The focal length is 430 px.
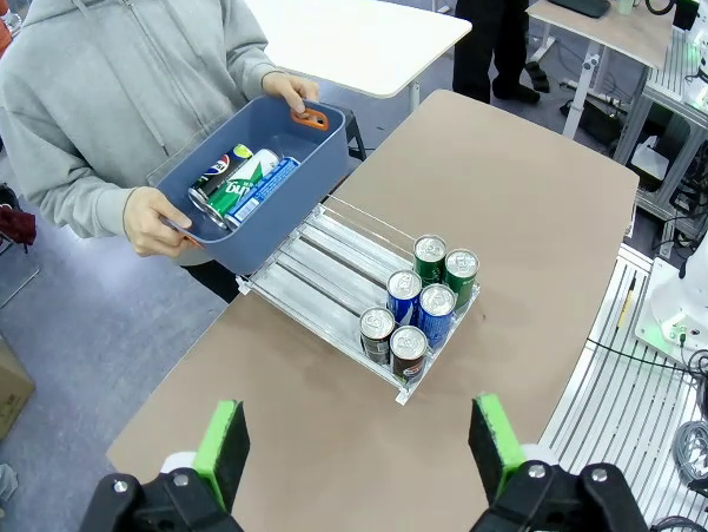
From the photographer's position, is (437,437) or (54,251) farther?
(54,251)

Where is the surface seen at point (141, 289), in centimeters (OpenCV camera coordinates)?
(-104.0, 11.2, 190.0)

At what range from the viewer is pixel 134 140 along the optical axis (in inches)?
25.00

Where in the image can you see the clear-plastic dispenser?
[335,256]

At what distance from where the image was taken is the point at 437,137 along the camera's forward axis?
982 millimetres

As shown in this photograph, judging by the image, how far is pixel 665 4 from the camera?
1545 mm

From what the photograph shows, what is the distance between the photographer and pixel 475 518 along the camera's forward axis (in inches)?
21.56

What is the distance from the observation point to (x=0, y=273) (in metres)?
2.073

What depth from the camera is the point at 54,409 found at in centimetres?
156.8

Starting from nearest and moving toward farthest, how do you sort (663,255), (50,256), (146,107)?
1. (146,107)
2. (663,255)
3. (50,256)

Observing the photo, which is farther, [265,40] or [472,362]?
[265,40]

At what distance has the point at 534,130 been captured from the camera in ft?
3.199

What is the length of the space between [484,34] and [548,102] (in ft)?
2.972

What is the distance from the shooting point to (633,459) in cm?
66.0

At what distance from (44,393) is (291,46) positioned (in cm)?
191.4

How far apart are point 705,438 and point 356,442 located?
2.505 ft

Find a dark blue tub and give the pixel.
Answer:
(318,152)

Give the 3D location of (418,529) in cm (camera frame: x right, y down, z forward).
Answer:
(9.7, 39.5, 54.7)

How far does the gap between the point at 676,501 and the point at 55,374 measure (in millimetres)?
2393
